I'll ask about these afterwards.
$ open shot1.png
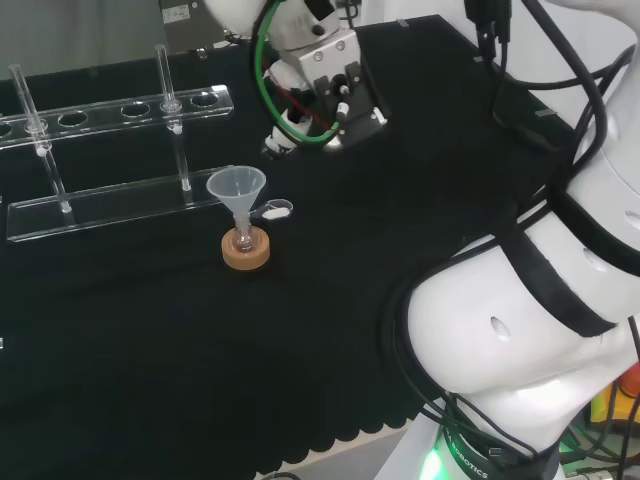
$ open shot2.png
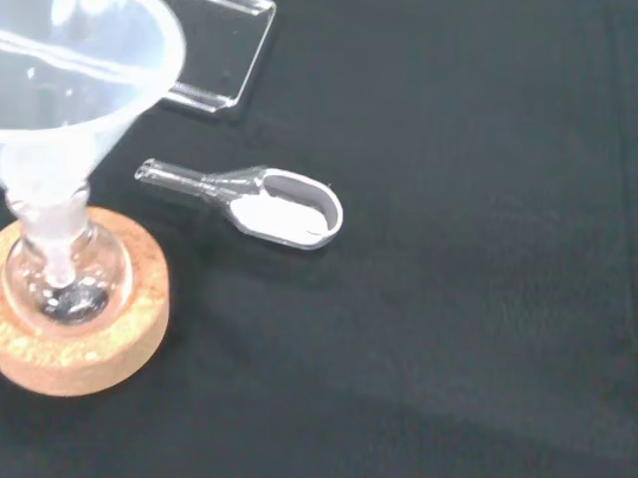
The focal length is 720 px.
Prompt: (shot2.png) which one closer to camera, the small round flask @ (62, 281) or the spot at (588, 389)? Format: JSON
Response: {"estimate": "small round flask @ (62, 281)"}

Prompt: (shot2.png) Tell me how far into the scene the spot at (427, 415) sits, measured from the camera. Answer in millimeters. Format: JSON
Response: {"estimate_mm": 332}

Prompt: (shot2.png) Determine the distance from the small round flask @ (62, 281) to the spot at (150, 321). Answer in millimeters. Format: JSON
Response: {"estimate_mm": 41}

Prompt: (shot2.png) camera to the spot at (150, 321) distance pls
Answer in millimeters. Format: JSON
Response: {"estimate_mm": 303}

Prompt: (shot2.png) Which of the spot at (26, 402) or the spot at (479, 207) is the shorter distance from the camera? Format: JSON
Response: {"estimate": "spot at (26, 402)"}

